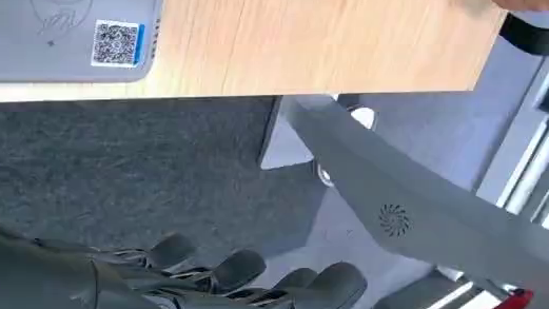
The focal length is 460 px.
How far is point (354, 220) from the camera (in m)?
2.294
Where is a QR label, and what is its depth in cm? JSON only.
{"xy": [117, 35], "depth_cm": 21.6}
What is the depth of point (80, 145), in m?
1.147
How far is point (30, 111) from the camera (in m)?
1.030
